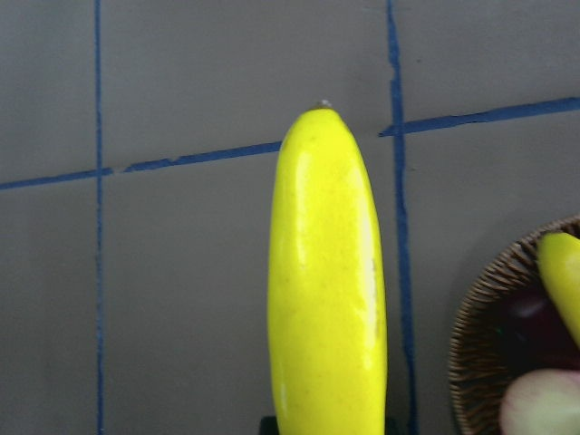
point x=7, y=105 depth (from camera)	0.668 metres
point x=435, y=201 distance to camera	0.359 metres
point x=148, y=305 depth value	0.509 metres
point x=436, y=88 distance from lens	0.363 metres
